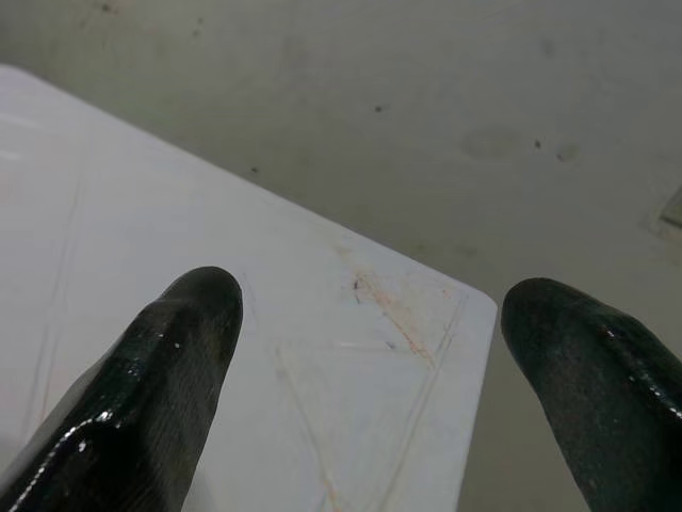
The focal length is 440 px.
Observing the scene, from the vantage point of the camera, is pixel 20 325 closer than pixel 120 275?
Yes

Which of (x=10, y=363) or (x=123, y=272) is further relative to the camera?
(x=123, y=272)

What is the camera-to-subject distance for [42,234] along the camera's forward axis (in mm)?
305

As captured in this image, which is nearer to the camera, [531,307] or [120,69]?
[531,307]

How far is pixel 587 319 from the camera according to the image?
0.253 ft

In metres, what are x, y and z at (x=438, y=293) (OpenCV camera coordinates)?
(0.078, 0.034, 0.384)

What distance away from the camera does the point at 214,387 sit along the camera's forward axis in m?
0.087

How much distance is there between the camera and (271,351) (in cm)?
25.8

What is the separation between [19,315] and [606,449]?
0.270m

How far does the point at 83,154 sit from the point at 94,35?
571 mm

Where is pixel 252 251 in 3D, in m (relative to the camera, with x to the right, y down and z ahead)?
(-0.081, -0.003, 0.364)

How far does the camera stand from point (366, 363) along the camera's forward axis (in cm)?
27.4

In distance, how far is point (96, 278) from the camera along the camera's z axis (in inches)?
10.84

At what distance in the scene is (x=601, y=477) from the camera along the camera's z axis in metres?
0.071

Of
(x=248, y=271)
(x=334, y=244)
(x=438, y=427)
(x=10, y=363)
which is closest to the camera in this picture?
(x=10, y=363)

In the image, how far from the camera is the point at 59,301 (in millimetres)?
248

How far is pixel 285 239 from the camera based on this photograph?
399 mm

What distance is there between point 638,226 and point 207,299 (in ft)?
2.142

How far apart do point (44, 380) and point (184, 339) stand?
17.7 centimetres

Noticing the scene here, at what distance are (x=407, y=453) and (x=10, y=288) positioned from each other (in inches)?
9.37

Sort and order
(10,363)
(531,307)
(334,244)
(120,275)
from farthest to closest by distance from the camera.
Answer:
(334,244) → (120,275) → (10,363) → (531,307)

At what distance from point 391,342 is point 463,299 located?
0.113 meters

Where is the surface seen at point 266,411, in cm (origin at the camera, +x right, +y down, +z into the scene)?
(-4.1, 7.8, 21.8)
